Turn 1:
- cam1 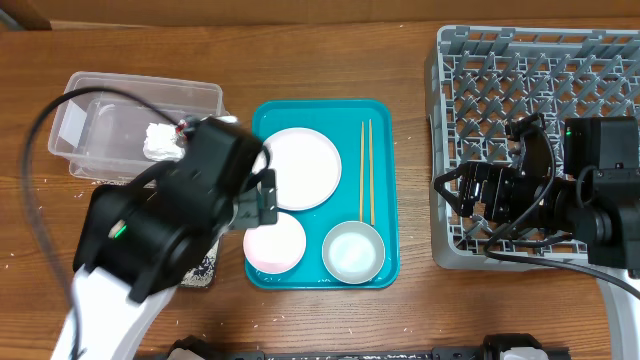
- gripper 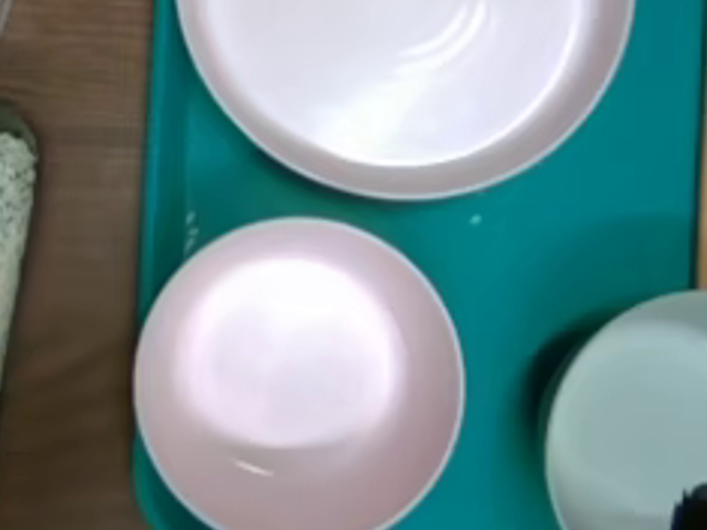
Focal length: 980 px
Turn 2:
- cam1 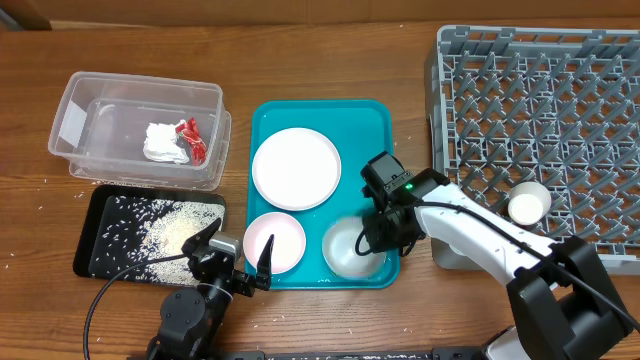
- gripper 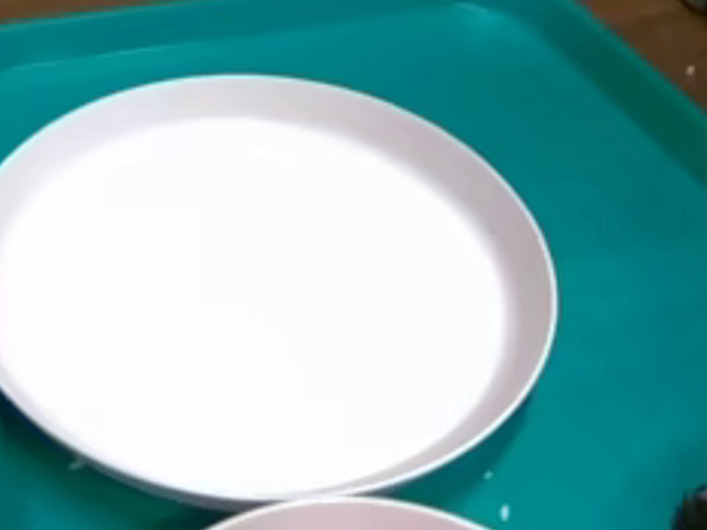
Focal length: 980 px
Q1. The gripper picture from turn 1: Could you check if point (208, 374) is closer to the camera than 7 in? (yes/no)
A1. No.

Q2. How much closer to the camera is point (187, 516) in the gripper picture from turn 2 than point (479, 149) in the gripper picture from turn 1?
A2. 5.9 in.

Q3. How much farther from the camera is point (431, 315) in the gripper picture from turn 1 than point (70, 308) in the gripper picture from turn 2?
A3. 2.9 in.

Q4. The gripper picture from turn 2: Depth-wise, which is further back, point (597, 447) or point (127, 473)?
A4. Point (597, 447).

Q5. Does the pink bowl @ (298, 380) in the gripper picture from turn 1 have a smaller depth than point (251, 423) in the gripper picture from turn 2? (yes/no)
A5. No.

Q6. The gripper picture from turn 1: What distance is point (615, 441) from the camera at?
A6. About 16.6 in.

